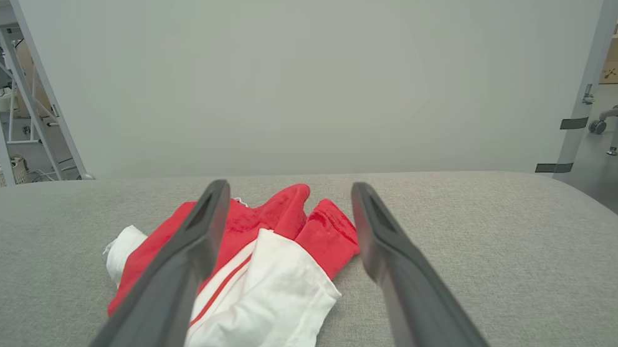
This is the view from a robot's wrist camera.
In this picture, how far from the camera is the garment located at (x=262, y=268)? Answer in a sentence. -> It's roughly 239 mm from the lens.
Depth ordering question: the spot at pixel (x=461, y=66) in front of the spot at pixel (x=10, y=270) relative to the camera? -> No
how far is the spot at pixel (x=98, y=199) from the spot at pixel (x=204, y=104) in real life
Tell me briefly. -> 319 mm or so.
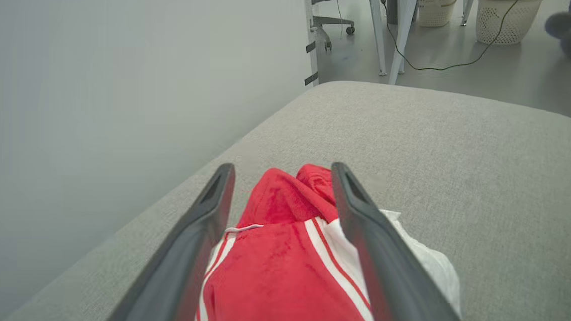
In this picture, how far from the camera is the spot at pixel (x=92, y=45)? Answer in a sentence. -> It's roughly 363 mm from the lens.
Depth ordering question: the red cloth located at (x=284, y=263) in front of the spot at pixel (x=358, y=235) relative to the camera? -> No
how far is the red cloth located at (x=284, y=263) from the spot at pixel (x=120, y=218) in real life
Tell me briefly. -> 485 mm or so.
